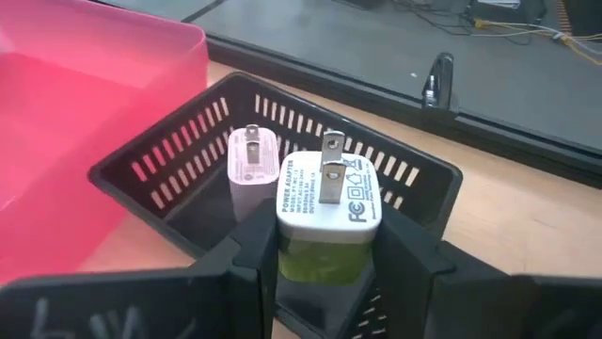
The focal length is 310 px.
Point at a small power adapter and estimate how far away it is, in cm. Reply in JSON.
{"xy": [329, 212], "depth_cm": 8.9}
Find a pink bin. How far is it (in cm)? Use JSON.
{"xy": [103, 65], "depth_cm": 27.7}
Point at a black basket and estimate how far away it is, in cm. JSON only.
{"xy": [162, 174], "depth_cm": 17.6}
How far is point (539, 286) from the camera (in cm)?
3.9
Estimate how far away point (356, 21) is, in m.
2.285
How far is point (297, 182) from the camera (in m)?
0.097
